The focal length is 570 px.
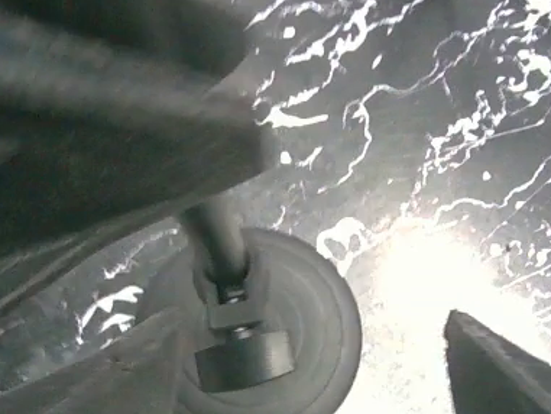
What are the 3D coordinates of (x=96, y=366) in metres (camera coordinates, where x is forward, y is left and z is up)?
(0.104, 0.033, -0.029)

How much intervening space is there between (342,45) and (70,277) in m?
0.219

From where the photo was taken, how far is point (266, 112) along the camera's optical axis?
13.79 inches

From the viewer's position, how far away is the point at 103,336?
0.949 ft

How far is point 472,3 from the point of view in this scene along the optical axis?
0.402 metres

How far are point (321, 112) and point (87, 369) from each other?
27.4cm

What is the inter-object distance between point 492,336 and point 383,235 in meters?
0.209

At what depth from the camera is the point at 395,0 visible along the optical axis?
395mm

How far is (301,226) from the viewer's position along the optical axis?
323 millimetres

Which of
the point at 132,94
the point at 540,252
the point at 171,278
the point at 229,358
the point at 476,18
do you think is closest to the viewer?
the point at 132,94

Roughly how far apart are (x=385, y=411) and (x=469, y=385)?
177mm

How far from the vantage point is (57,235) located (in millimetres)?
78

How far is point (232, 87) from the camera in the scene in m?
0.348

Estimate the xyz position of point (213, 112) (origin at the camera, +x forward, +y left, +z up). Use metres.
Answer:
(0.073, 0.008, 0.012)

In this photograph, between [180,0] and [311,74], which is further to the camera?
[311,74]

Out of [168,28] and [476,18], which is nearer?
[168,28]

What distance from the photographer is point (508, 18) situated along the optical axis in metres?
0.401

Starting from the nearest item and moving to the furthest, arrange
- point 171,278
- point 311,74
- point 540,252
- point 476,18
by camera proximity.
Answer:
point 171,278 → point 540,252 → point 311,74 → point 476,18

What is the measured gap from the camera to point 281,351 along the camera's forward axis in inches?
5.82

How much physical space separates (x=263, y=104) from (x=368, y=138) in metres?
0.067

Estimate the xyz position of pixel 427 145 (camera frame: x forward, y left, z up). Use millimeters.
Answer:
(353, -95, 38)

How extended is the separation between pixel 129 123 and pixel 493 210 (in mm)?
311

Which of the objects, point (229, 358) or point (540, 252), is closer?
point (229, 358)
